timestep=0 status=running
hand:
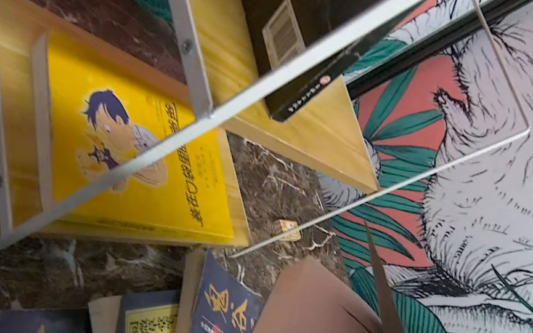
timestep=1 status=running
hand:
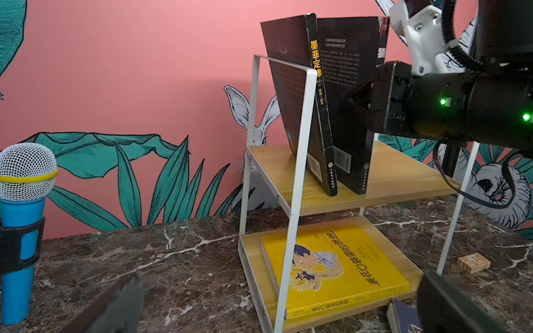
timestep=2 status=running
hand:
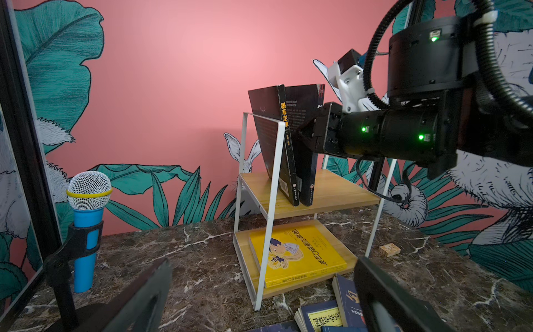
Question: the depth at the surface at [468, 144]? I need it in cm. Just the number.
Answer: 17.4

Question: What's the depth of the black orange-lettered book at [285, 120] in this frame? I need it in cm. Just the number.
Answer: 30.5

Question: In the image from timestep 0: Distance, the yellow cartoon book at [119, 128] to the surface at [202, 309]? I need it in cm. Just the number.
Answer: 17.7

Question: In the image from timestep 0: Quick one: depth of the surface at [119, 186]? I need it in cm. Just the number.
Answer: 35.5

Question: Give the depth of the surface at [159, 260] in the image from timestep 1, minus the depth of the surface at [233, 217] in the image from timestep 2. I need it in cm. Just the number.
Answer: -12.5

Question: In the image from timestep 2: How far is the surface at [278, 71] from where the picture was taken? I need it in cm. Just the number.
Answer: 63.8

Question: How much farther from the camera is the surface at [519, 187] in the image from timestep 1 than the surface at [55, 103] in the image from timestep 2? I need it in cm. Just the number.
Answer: 31.2

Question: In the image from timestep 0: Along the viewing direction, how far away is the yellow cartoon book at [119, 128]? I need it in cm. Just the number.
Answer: 38.3

